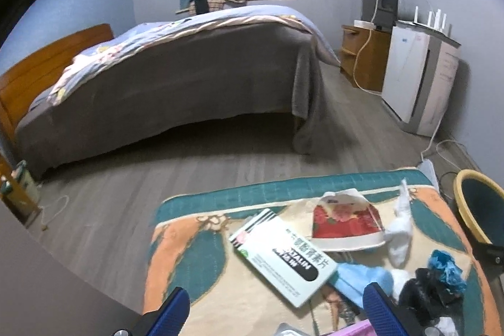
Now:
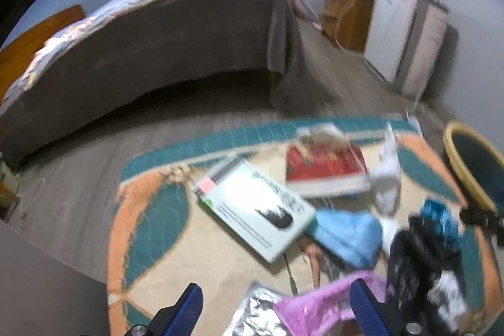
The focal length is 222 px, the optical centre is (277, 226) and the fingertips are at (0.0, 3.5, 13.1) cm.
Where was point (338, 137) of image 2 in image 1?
[359, 198]
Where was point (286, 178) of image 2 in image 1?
[312, 234]
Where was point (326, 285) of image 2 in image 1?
[343, 328]
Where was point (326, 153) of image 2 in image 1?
[348, 213]
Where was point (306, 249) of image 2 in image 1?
[328, 297]
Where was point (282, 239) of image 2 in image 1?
[308, 287]
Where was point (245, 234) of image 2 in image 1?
[276, 282]
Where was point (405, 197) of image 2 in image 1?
[415, 248]
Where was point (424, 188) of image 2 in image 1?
[433, 239]
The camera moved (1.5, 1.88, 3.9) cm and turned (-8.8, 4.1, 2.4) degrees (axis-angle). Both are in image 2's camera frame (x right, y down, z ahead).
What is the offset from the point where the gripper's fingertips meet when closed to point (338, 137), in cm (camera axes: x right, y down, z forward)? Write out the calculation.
Same point in image 1: (359, 198)
Lens distortion: too large to triangulate
Depth ≈ 21.7 cm
Right of the camera ≈ 6.5 cm
Down from the camera ≈ -9.6 cm
From the fingertips = (right, down, depth) - fingertips = (6.5, -9.6, 21.7) - (0.0, 3.5, 13.1) = (6.5, -13.1, 8.6) cm
Would the fingertips close on that exact spot? no
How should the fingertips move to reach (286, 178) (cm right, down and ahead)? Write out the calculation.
Same point in image 1: (312, 234)
Lens distortion: small
Corrected for the turn = (312, 234) rotated by (8.8, -4.1, -2.4) degrees = (296, 199)
Shift in y = 199 - 178 = 21 px
Pixels from centre = 199 - 226 = -27 px
Depth = (focal length · move down - pixels from centre · move ahead) / shift = (222 · 1.88 - (-27) · 3.9) / 21 = (417.36 - (-105.3)) / 21 = 522.66 / 21 = 24.9 cm
Right of the camera ≈ 1.0 cm
Down from the camera ≈ -5.6 cm
From the fingertips = (right, down, depth) - fingertips = (1.0, -5.6, 24.9) - (0.0, 3.5, 13.1) = (1.0, -9.1, 11.8) cm
Would the fingertips close on that exact spot? no
